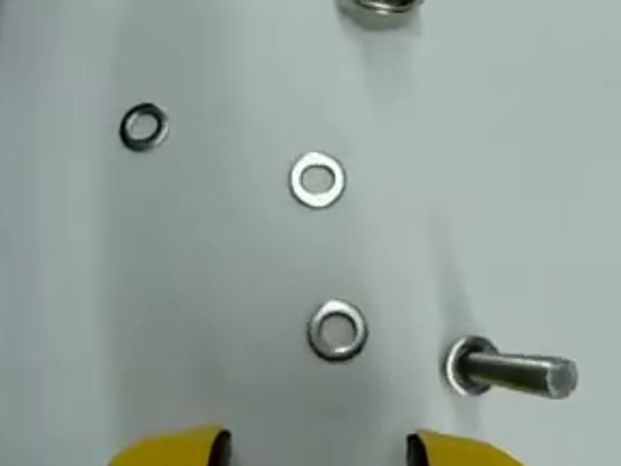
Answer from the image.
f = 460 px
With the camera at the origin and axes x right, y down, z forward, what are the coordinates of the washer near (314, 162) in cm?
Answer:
(0.5, -2.6, 15.5)
